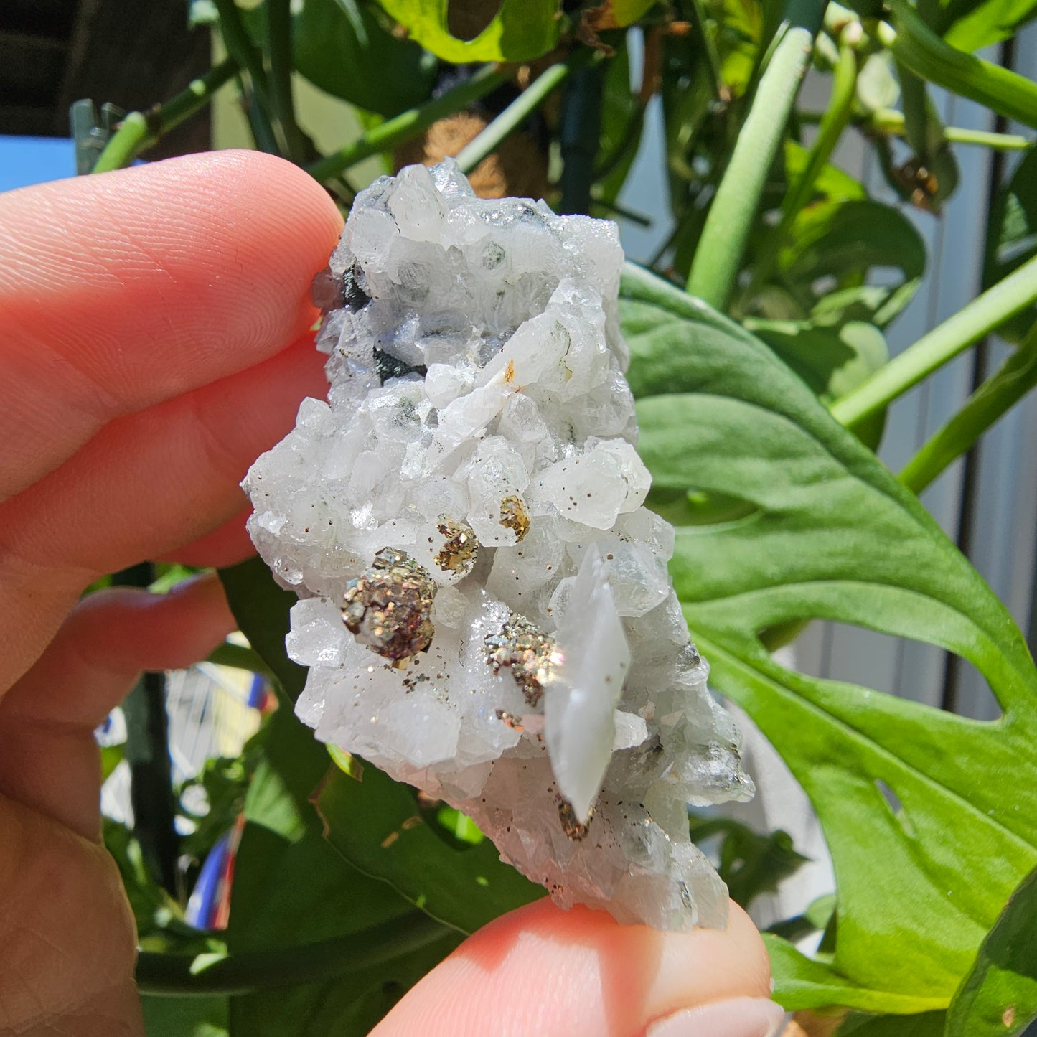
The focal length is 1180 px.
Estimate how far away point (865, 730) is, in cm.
9.6
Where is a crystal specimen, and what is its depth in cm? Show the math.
Location: (498, 550)
Opposite edges: (389, 181), (617, 918)
Size in the image = sqrt((617 - 389)**2 + (918 - 181)**2) = 771 px
Real size ~ 5.2 cm
Distance = focal length * real size / size in the image = 1180 * 5.2 / 771 = 8.0 cm
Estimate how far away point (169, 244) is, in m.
0.09
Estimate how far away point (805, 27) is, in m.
0.11
